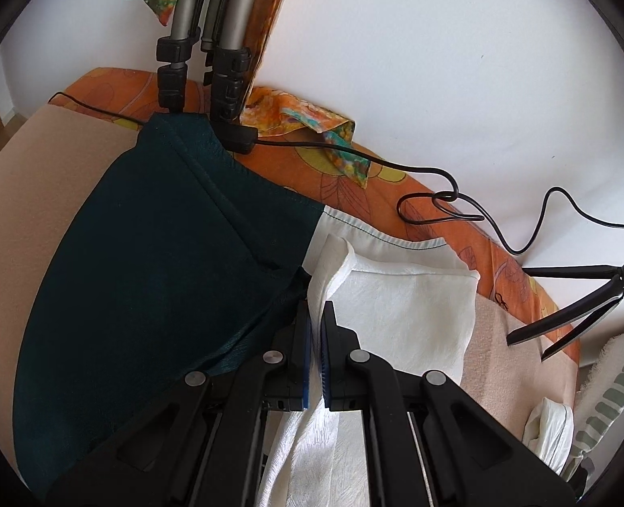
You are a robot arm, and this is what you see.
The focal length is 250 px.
What's the depth of the spot at 133,261 in this frame?
Answer: Estimated at 113 mm.
From where the camera sits, does the spot at 237,159 lie nearer than the spot at 405,305?
Answer: No
The spot at 214,107 or the spot at 181,315: which one is farther away from the camera?
Answer: It's the spot at 214,107.
